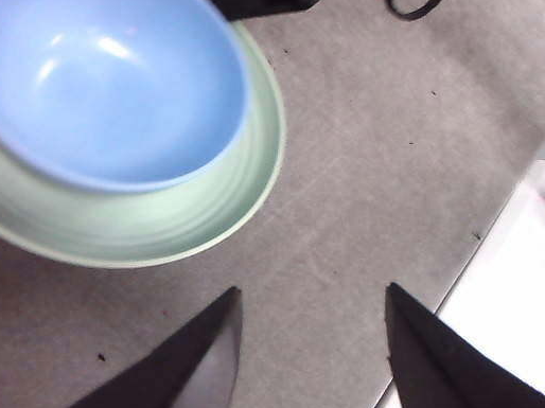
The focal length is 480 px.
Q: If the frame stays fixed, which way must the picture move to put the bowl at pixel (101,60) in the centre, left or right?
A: Right.
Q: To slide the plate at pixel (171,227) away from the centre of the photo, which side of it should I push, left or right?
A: Right.
